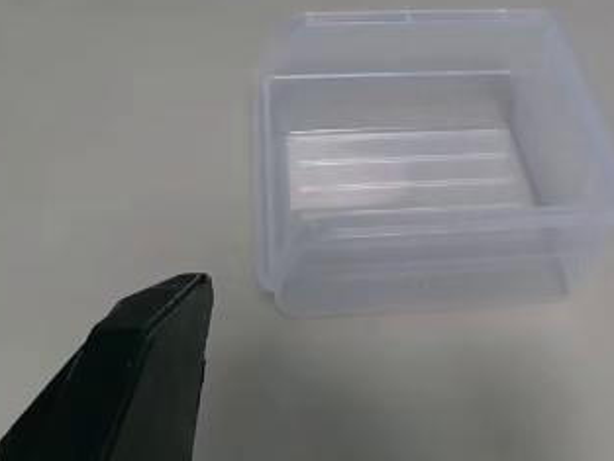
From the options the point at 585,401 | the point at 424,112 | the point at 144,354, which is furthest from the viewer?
the point at 424,112

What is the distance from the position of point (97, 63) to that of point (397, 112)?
0.13 m

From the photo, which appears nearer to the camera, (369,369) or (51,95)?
(369,369)

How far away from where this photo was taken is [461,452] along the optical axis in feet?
0.68

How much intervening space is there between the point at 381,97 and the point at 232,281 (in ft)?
0.32

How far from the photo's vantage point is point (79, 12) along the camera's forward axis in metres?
0.36

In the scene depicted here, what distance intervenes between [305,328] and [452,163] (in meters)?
0.09

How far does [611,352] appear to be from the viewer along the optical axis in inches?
9.02

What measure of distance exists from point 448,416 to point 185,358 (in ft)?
0.40

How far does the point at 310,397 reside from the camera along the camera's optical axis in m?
0.22

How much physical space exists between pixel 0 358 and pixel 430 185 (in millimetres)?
152

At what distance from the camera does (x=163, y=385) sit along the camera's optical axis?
4.06 inches

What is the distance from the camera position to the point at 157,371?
10.1 centimetres

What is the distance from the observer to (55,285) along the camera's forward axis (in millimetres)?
252

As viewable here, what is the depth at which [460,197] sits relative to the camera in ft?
0.90

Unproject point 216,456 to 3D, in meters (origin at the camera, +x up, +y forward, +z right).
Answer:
(-0.061, 0.210, -0.024)

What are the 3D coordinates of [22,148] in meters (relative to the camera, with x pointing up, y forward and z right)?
(0.030, 0.297, -0.105)

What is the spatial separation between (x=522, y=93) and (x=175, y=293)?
219 mm

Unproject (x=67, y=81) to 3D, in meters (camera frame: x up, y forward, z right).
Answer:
(0.060, 0.325, -0.097)

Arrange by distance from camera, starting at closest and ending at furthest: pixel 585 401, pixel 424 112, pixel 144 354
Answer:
pixel 144 354 < pixel 585 401 < pixel 424 112

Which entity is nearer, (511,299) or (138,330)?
(138,330)

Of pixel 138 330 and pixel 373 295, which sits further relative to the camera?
pixel 373 295

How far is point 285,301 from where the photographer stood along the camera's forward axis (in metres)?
0.24
